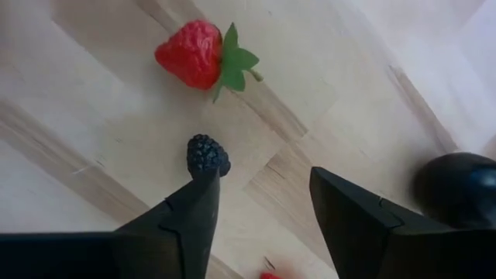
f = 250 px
Query: What offset, measured in the gripper's frame, separates the fingertips from the dark ball at column 455, row 180? Roughly is fine.
Result: Right 12 centimetres, down 3 centimetres, forward 4 centimetres
Query: For this frame, decide whether the end effector is aligned with the blackberry at column 207, row 157 to within 1.3 centimetres.
Result: No
Query: Give the sideways, vertical and forward/back distances from the fingertips to the strawberry at column 205, row 60. Roughly is fine.
Result: Left 3 centimetres, up 5 centimetres, forward 2 centimetres
Query: Moving forward 1 centimetre along where it's aimed, does the hand stay short of the blackberry at column 207, row 157?
Result: Yes
